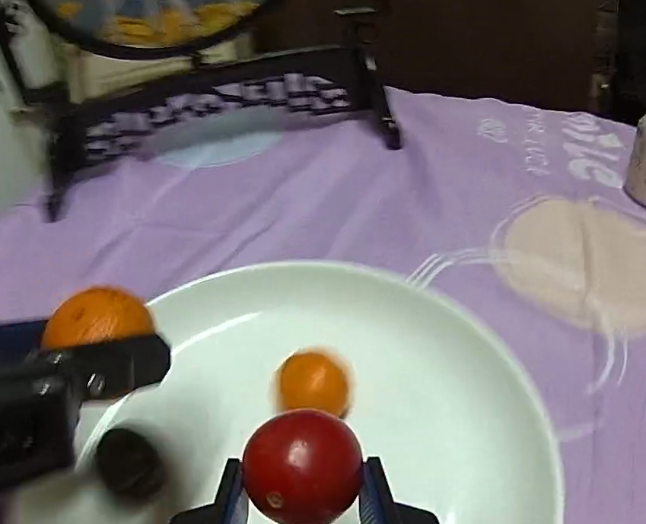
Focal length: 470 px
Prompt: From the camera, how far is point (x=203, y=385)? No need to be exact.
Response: Around 25 centimeters

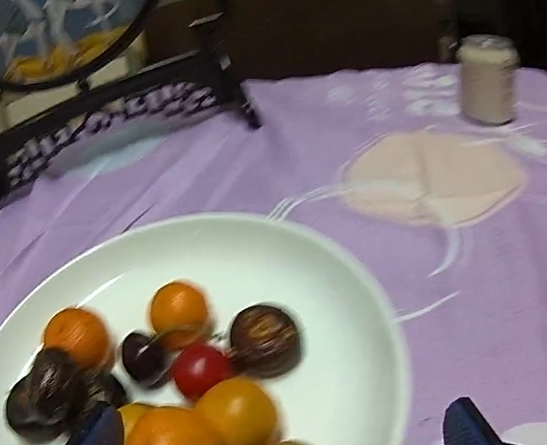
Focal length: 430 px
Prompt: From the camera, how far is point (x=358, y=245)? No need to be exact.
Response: Around 29 centimeters

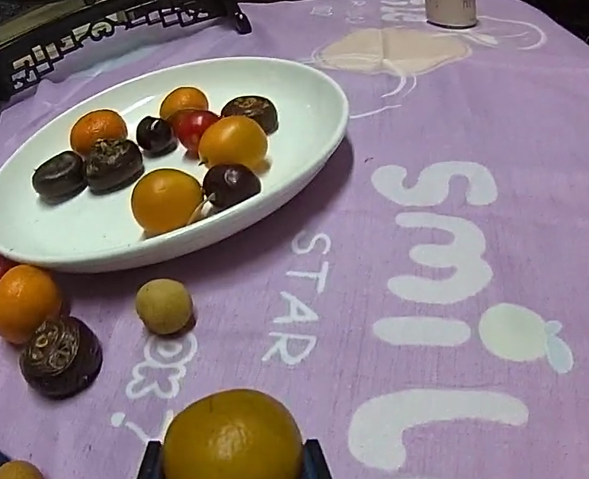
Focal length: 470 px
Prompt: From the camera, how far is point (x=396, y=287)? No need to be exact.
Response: Around 21 centimeters

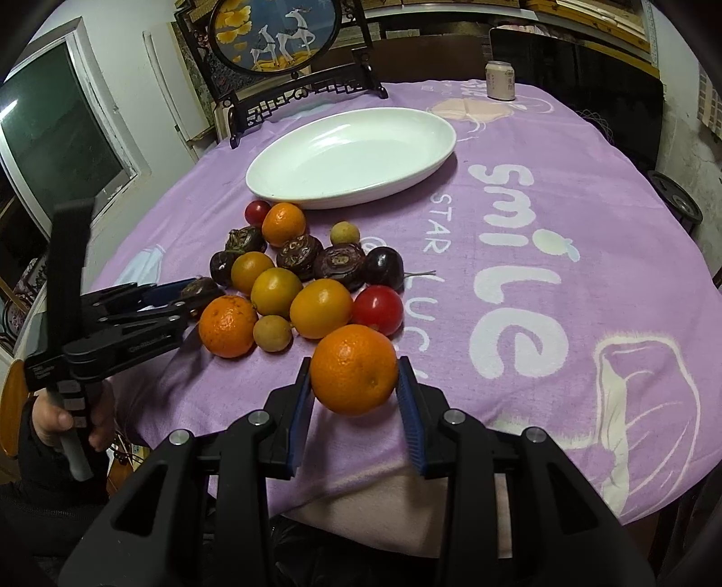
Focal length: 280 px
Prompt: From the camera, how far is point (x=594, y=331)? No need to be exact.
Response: Around 13 centimeters

